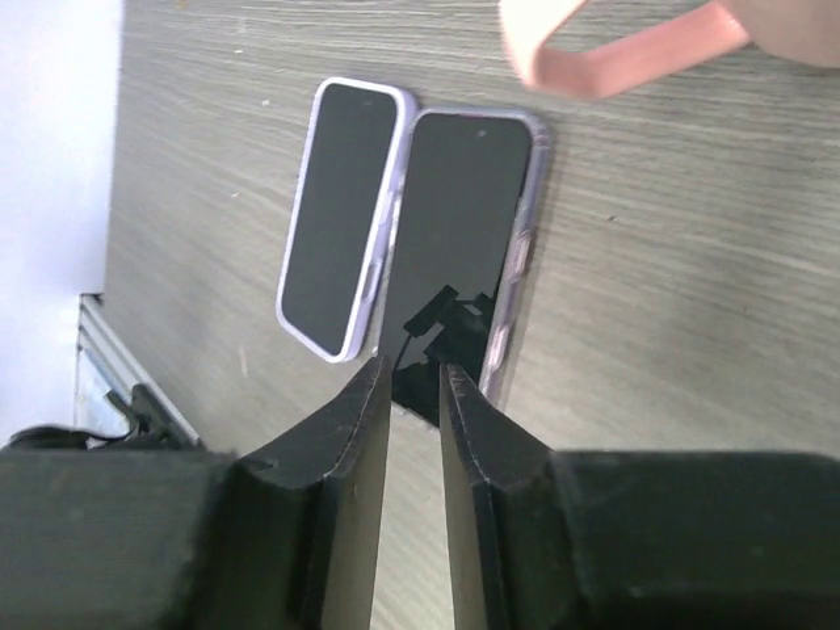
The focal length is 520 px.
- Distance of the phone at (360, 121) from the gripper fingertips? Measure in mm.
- About 170 mm straight-line.
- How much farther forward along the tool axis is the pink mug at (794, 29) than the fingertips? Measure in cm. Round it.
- 3 cm or so.
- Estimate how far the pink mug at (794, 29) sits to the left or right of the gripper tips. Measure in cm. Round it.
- Roughly 8 cm right for the pink mug at (794, 29).
